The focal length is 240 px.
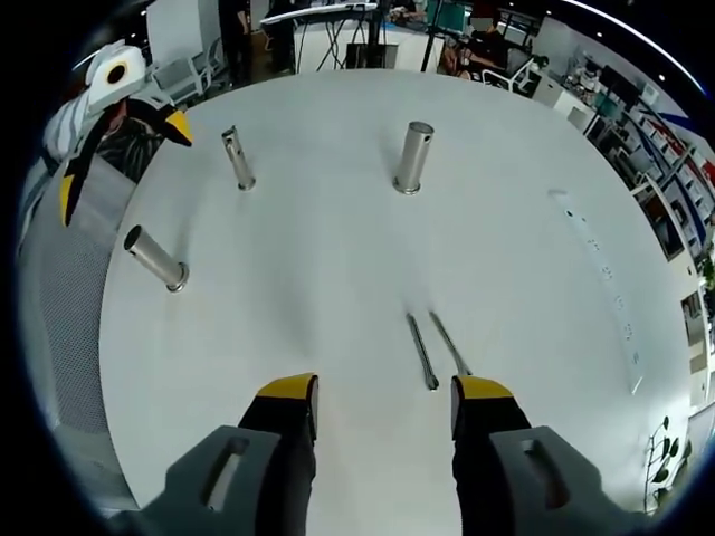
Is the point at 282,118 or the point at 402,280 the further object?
the point at 282,118

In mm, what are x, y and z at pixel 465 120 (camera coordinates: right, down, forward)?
(146, -243, 298)

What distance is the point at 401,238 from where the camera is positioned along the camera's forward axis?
0.181 meters

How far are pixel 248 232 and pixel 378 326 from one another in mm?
126

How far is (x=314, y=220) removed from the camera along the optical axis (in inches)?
7.20

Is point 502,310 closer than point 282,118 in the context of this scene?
Yes

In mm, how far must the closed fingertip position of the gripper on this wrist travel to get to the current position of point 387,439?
39

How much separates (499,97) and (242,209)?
2.047 ft

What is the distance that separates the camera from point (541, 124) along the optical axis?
37.7cm

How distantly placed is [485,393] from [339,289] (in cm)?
11.1

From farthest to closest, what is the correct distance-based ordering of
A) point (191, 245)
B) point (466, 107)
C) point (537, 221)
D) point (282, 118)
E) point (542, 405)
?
1. point (466, 107)
2. point (282, 118)
3. point (537, 221)
4. point (191, 245)
5. point (542, 405)

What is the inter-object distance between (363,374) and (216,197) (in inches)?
8.24

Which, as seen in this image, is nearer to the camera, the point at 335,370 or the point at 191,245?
the point at 335,370

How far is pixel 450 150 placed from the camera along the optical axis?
24.7 cm

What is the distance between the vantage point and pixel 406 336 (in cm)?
14.9

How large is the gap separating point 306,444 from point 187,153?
1.206 feet

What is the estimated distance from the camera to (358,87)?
322 millimetres

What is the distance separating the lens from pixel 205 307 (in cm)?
14.3

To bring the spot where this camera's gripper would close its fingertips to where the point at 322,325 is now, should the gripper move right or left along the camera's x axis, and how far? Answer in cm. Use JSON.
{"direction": "left", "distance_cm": 3.6}

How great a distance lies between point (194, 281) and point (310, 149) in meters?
0.176

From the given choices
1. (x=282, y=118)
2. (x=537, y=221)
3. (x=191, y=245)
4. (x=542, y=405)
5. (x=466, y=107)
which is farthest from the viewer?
(x=466, y=107)

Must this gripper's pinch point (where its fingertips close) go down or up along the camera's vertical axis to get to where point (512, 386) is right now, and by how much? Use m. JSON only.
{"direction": "down", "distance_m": 0.019}

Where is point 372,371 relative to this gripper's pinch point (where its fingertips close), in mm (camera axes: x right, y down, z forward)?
(-4, -3, 12)

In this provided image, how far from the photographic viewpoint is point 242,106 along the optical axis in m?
0.284

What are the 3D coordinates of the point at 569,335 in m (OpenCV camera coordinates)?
(0.177, 0.055, 0.155)

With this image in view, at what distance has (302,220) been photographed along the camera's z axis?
182 millimetres

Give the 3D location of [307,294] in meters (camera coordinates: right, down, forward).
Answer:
(-0.043, 0.013, 0.156)
